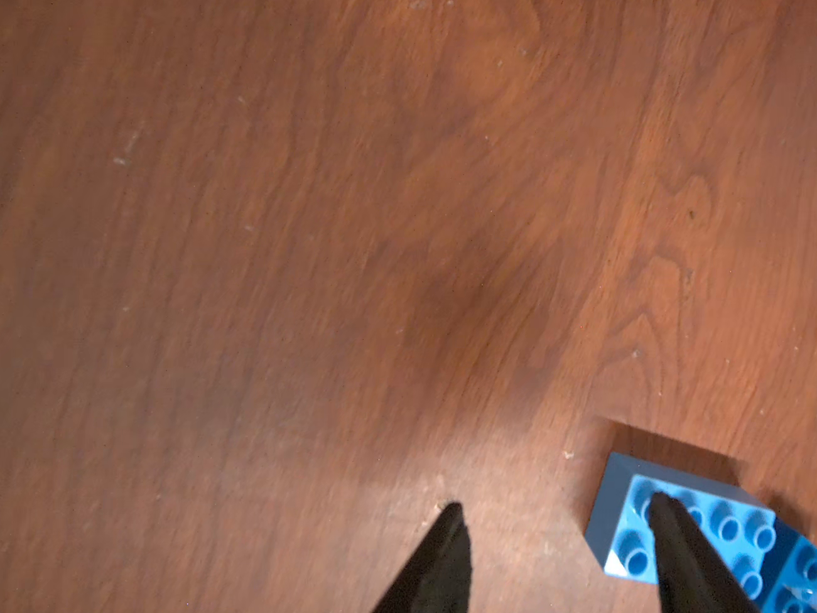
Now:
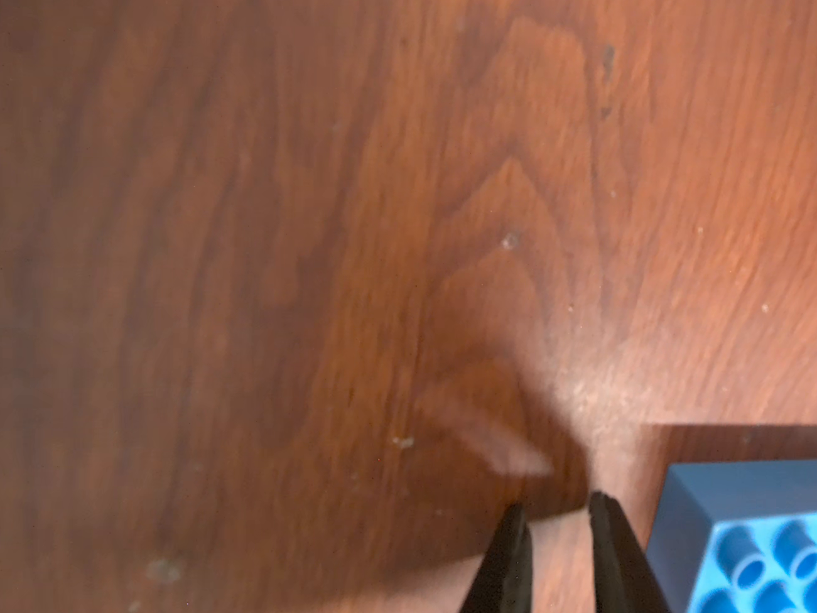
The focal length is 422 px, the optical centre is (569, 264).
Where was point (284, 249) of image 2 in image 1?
[543, 342]
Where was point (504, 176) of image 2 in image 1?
[639, 322]
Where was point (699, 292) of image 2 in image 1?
[725, 396]
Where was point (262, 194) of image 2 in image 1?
[542, 317]
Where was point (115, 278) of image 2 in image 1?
[479, 345]
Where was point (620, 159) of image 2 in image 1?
[690, 320]
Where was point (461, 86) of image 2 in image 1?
[628, 281]
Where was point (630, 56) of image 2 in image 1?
[699, 275]
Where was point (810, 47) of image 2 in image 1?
[782, 277]
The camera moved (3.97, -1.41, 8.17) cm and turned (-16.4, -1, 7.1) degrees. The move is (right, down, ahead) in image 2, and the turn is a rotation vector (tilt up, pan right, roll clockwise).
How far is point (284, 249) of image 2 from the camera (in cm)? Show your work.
Match in image 1: (543, 342)
Lens distortion: small
Without the rotation = (543, 342) rotated by (16.4, 1, -7.1) degrees = (553, 223)
Shift in x = 553 - 284 = 269 px
Pixels from centre = 553 - 569 = -16 px
Depth = (focal length · move right - pixels from centre · move ahead) / shift = (422 · 3.97 - (-16) · 8.17) / 269 = (1675.34 - (-130.72)) / 269 = 1806.06 / 269 = 6.7 cm
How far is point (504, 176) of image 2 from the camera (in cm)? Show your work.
Match in image 1: (639, 322)
Lens distortion: small
Without the rotation = (639, 322) rotated by (16.4, 1, -7.1) degrees = (646, 191)
Shift in x = 646 - 504 = 142 px
Pixels from centre = 646 - 569 = 77 px
Depth = (focal length · move right - pixels from centre · move ahead) / shift = (422 · 3.97 - 77 · 8.17) / 142 = (1675.34 - 629.09) / 142 = 1046.25 / 142 = 7.4 cm
